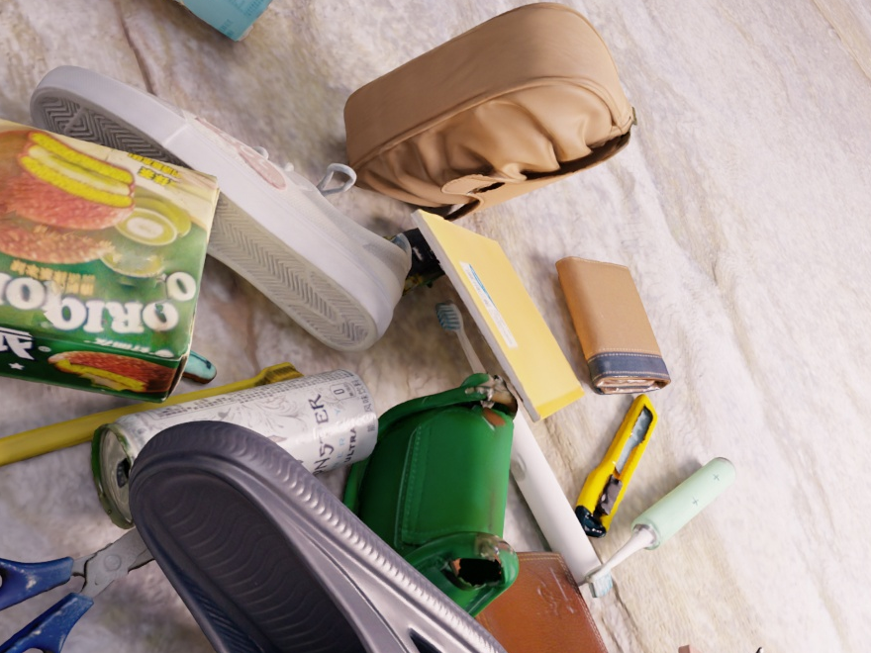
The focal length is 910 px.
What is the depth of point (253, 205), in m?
0.51
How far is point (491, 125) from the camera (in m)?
0.59
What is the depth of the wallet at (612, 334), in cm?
76.0
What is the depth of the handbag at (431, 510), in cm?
52.3
